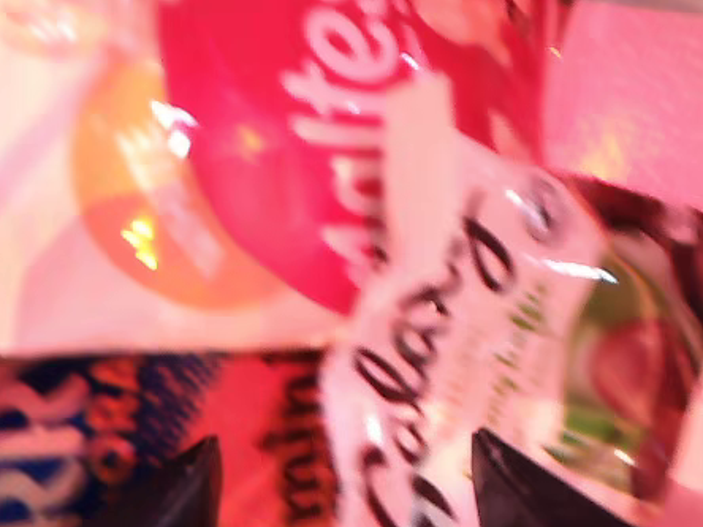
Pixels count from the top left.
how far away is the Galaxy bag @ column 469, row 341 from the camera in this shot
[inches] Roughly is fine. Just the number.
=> 6
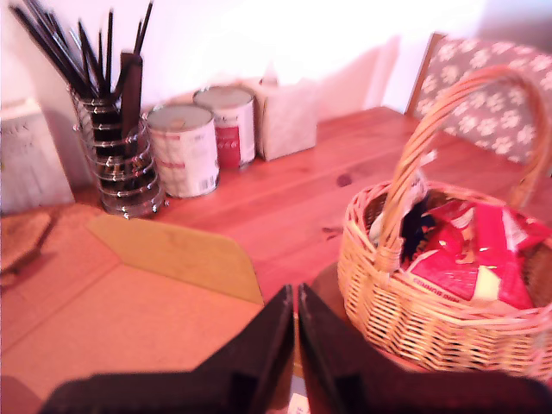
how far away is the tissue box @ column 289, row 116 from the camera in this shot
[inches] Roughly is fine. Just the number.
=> 27
